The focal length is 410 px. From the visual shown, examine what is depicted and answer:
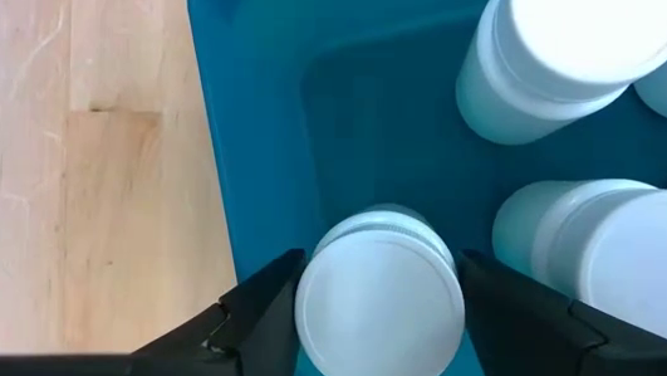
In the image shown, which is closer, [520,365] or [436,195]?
[520,365]

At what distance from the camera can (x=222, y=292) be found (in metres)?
0.168

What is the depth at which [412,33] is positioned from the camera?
15.7 cm

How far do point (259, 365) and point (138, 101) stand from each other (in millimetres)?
145

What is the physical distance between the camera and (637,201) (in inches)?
3.06

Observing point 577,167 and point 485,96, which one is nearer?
point 485,96

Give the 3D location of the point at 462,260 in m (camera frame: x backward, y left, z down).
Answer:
(-0.101, -0.033, 0.018)

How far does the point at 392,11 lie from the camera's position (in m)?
0.150

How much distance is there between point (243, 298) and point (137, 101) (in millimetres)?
133

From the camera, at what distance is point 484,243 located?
0.150 m

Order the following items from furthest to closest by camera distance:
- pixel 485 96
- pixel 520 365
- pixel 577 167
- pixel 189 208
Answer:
pixel 189 208
pixel 577 167
pixel 485 96
pixel 520 365

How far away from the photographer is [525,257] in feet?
0.345

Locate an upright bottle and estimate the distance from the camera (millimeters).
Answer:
(379, 307), 82 millimeters

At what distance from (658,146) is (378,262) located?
12.7 cm

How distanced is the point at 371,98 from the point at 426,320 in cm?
9.9

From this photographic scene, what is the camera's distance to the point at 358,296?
0.270 ft

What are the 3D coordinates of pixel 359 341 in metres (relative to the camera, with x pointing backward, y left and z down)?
(-0.082, -0.005, 0.031)

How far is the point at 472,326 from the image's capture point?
0.311ft
